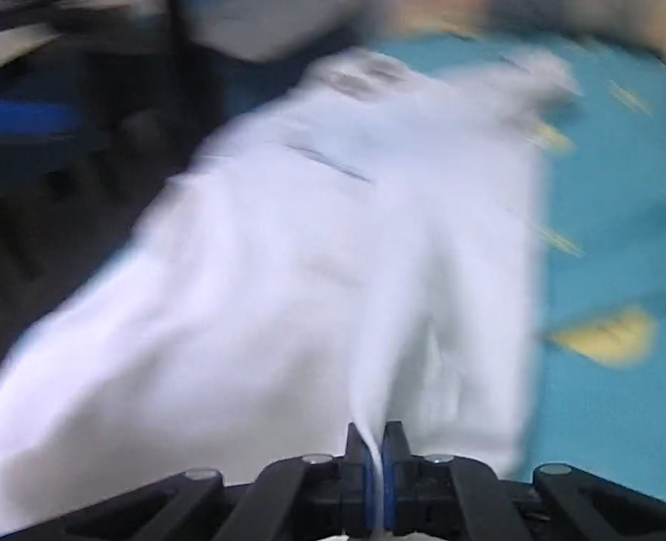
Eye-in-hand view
Check which of the spot at (233, 171) and the spot at (91, 73) is farther from the camera.
[a] the spot at (233, 171) [b] the spot at (91, 73)
Answer: b
am i right that the spot at (321, 172) is further from camera than the spot at (60, 87)
[a] Yes [b] No
Answer: b
Give me the depth of the spot at (32, 296).
[a] 116.4 centimeters [b] 31.8 centimeters [c] 60.8 centimeters
Answer: a
Is the camera more than 70 centimeters away from the spot at (286, 71)?
[a] No [b] Yes
Answer: b
Estimate how far from the lens the spot at (269, 419) is.
[a] 29.4 centimeters [b] 48.5 centimeters
Answer: a
